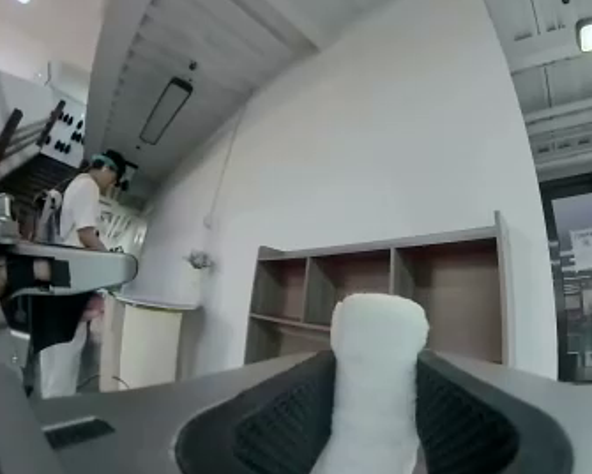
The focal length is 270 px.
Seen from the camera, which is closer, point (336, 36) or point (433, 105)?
point (433, 105)

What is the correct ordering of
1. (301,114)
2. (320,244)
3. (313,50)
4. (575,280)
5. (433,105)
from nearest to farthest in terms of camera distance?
(433,105), (320,244), (301,114), (313,50), (575,280)

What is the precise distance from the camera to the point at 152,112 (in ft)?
7.634

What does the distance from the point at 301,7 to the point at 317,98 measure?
652mm

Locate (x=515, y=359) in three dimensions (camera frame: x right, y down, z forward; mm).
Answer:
(461, 289, 435)

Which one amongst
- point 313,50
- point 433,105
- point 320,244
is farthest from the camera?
point 313,50

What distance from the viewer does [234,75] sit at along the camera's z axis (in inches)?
86.24

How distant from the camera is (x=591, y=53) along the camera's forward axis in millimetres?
898

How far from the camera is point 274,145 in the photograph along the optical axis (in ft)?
5.226

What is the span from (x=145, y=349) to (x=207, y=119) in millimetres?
2393

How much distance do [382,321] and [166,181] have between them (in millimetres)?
4477

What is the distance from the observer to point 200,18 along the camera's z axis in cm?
169.8

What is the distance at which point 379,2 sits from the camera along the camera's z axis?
4.268 feet

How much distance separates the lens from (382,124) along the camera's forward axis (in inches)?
37.67

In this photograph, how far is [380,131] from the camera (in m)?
0.954

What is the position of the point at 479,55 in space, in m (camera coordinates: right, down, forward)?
(0.620, -0.662, 0.681)

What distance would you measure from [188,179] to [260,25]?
179.1 cm

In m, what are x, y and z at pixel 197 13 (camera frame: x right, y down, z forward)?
(-0.839, -1.602, 1.658)

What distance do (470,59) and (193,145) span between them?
130.57 inches

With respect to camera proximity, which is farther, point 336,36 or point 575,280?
point 575,280

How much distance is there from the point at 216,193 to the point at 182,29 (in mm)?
1342

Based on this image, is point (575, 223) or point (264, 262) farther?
point (575, 223)

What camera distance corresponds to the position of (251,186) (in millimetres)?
1648
